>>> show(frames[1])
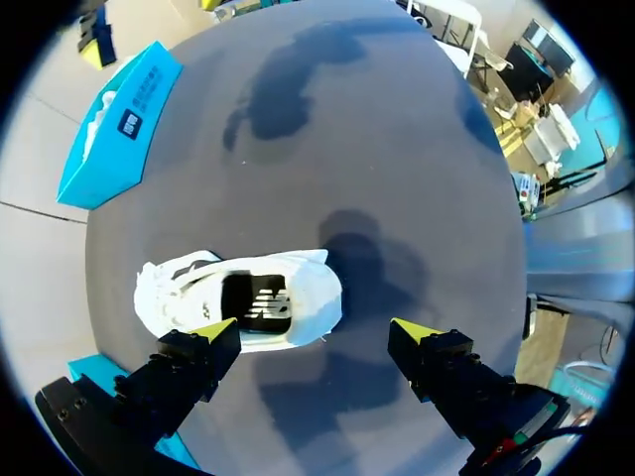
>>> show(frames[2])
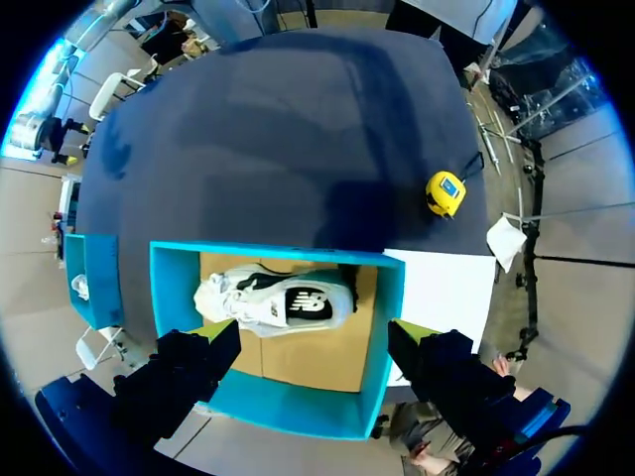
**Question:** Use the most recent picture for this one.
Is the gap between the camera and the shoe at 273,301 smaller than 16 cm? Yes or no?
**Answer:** no

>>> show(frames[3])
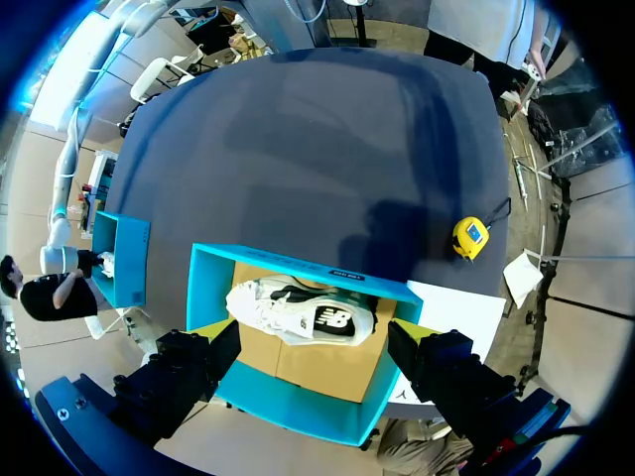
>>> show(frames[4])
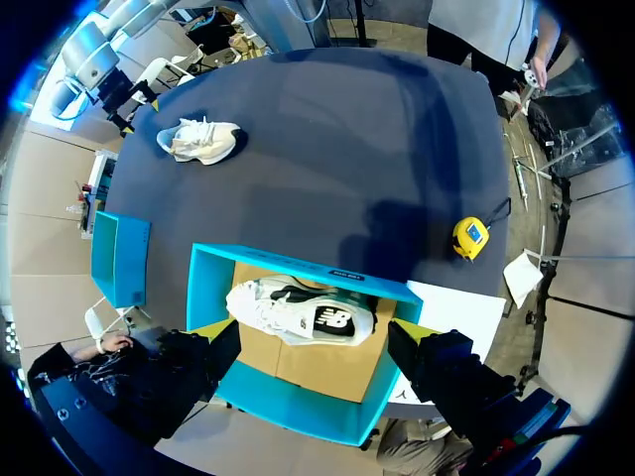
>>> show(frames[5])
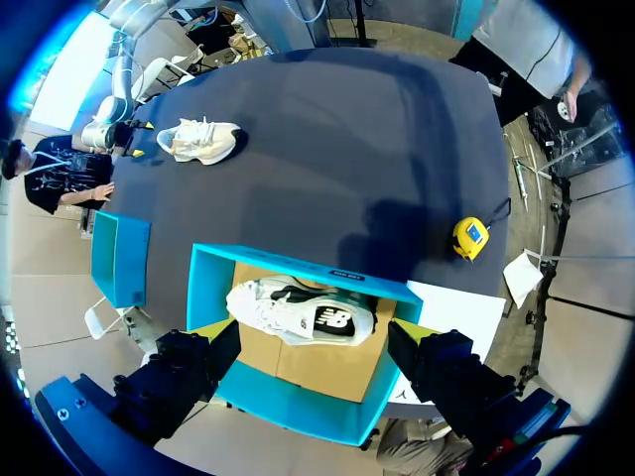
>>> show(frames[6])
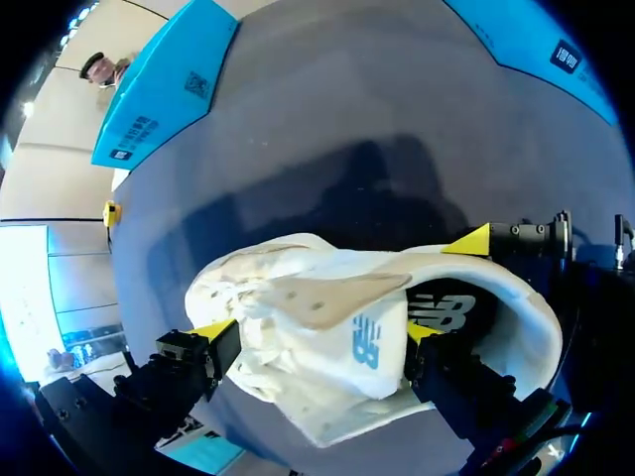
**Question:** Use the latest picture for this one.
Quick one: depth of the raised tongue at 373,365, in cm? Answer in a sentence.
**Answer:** The estimated depth of the raised tongue at 373,365 from the camera is 7.9 cm.

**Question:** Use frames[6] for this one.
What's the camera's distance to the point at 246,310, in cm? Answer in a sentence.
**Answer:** The point at 246,310 appears at a camera distance of 11.4 cm.

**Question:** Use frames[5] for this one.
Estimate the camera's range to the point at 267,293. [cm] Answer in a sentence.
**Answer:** In camera coordinates, the point at 267,293 has a depth of 36.4 cm.

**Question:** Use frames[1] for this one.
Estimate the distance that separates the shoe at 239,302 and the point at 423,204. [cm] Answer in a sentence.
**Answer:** Taking depth into account, the shoe at 239,302 and the point at 423,204 are 23.0 cm apart.

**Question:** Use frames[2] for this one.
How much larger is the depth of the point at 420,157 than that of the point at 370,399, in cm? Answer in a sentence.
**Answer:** The distance from the camera to the point at 420,157 minus the distance to the point at 370,399 comes out to 8.9 cm.

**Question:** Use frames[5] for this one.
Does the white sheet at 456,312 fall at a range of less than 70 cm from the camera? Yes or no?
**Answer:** yes

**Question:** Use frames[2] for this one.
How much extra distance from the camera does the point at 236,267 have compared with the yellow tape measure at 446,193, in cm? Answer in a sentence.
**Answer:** Measured from the camera, the point at 236,267 sits behind the yellow tape measure at 446,193 by 9.7 cm.

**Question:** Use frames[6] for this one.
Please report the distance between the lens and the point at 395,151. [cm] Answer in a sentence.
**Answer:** From the look of it, the point at 395,151 is 15.9 cm from the camera.

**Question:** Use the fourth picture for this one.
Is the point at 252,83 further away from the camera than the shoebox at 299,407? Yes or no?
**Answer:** yes

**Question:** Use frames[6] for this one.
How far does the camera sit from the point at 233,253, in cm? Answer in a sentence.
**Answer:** The range from the camera to the point at 233,253 is 16.8 cm.

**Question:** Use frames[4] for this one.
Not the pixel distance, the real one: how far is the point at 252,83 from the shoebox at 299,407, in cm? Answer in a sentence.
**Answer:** The distance separating the point at 252,83 and the shoebox at 299,407 is roughly 85.7 cm.

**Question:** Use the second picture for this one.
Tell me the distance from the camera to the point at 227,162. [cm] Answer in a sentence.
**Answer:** The image puts the point at 227,162 at a depth of 39.3 cm.

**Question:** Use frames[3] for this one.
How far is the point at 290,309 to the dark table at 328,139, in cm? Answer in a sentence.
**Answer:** The estimated distance from the dark table at 328,139 to the point at 290,309 is 35.6 cm.

